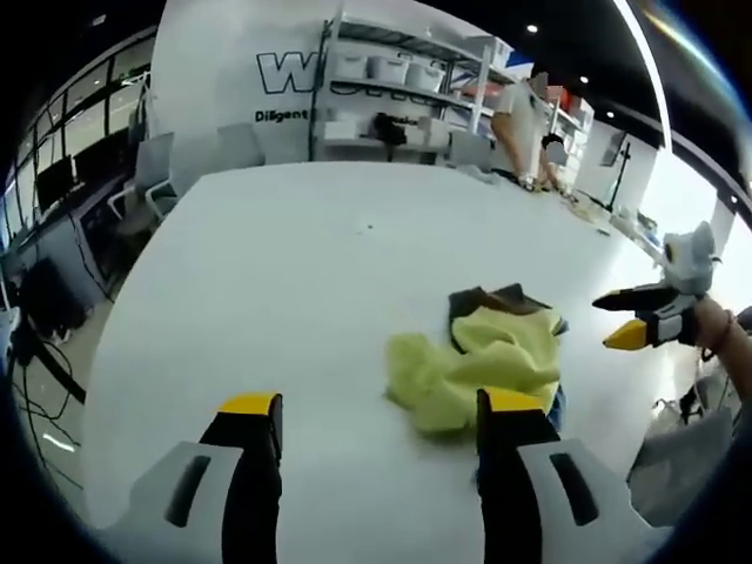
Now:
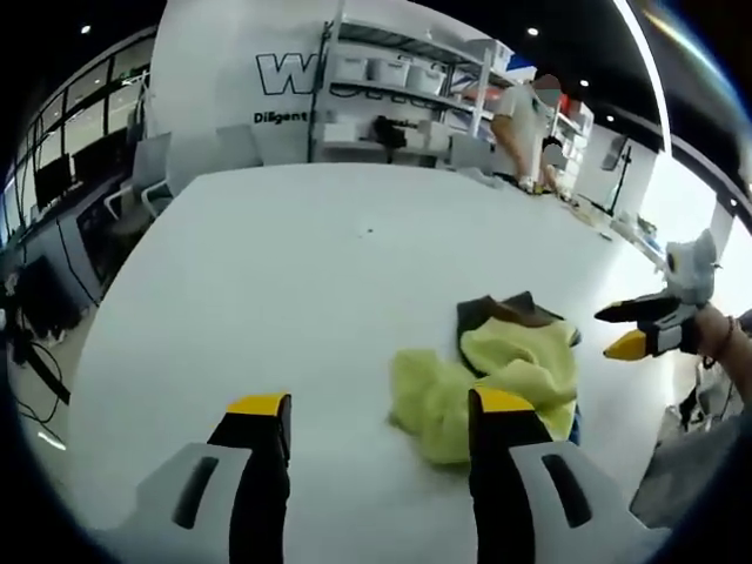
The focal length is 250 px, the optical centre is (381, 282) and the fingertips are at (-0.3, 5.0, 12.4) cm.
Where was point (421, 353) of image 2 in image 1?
[412, 337]
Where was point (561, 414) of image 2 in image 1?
[541, 392]
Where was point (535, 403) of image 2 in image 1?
[517, 383]
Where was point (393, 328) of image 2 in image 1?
[389, 316]
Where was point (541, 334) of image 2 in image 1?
[526, 321]
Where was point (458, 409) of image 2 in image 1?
[445, 384]
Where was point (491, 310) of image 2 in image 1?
[481, 300]
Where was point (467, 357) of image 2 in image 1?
[456, 341]
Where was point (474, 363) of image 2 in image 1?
[462, 346]
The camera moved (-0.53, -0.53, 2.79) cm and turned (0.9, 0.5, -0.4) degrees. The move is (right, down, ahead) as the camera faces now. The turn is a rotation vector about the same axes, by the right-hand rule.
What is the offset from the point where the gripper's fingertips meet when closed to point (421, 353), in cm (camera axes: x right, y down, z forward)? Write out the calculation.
In image 1: (412, 337)
Lens distortion: too large to triangulate
Estimated depth ≈ 24.0 cm
Right of the camera ≈ 4.0 cm
Down from the camera ≈ 7.1 cm
From the fingertips = (right, down, depth) - fingertips = (4.0, 7.1, 24.0) - (-0.3, 5.0, 12.4) = (4.3, 2.1, 11.6) cm
Would closing now pinch that exact spot? no
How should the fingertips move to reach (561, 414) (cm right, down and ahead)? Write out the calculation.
In image 1: (541, 392)
Lens distortion: too large to triangulate
Estimated depth ≈ 14.4 cm
Right of the camera ≈ 14.8 cm
Down from the camera ≈ 10.9 cm
From the fingertips = (right, down, depth) - fingertips = (14.8, 10.9, 14.4) - (-0.3, 5.0, 12.4) = (15.1, 5.9, 2.0) cm
Would closing now pinch that exact spot? no
